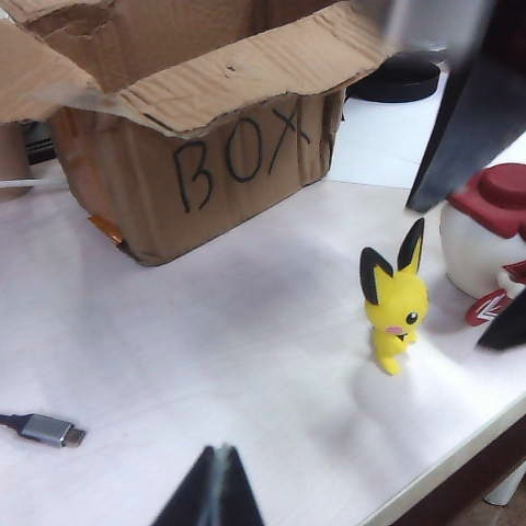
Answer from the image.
1. How far is the doll displaced sideways from the gripper fingers? Tell me briefly.
0.066 meters to the right.
2. Along the direction of approach, how far does the doll lie ahead of the tips? Tell me briefly.
The doll: 0.131 meters.
